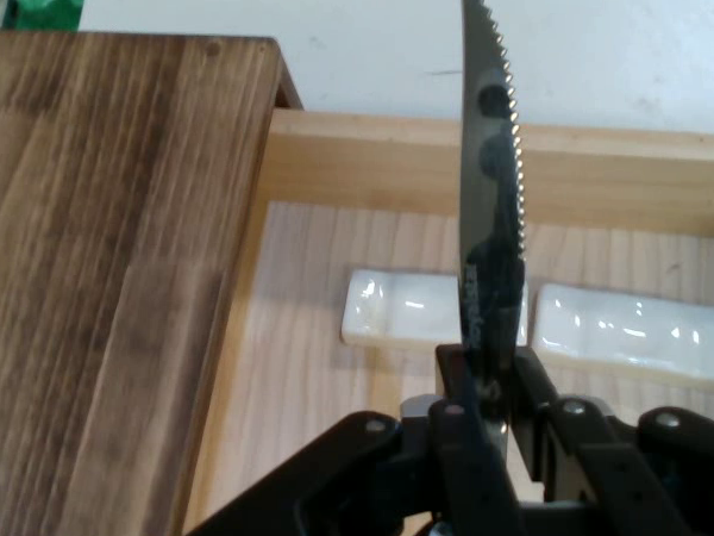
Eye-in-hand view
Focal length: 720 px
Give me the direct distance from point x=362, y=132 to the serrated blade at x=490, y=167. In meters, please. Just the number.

0.229

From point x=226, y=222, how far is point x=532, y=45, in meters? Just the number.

0.284

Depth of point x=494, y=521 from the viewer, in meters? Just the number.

0.097

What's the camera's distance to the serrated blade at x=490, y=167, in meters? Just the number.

0.153

